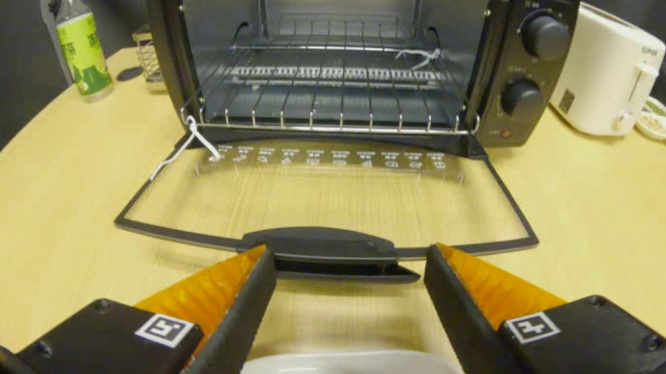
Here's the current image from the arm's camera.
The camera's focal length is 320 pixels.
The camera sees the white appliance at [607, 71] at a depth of 228 mm.
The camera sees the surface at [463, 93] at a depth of 242 mm.
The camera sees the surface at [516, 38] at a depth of 175 mm.
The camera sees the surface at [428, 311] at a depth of 183 mm.
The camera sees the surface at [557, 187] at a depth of 251 mm.
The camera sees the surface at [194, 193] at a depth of 256 mm.
